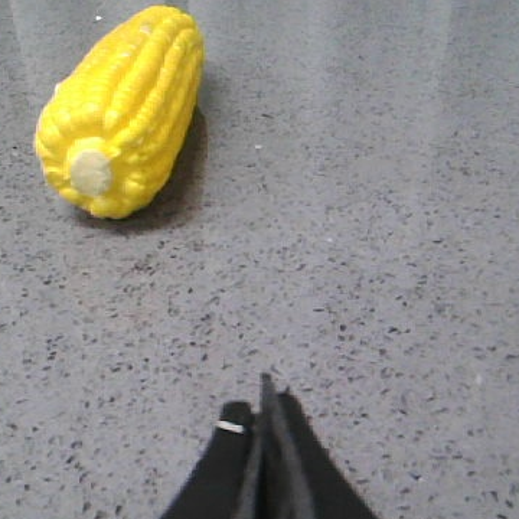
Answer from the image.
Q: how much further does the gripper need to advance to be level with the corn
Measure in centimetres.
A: 13.8cm.
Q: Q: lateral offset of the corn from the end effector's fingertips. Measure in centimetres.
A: 5.0cm to the left.
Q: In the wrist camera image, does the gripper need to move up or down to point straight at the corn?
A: Up.
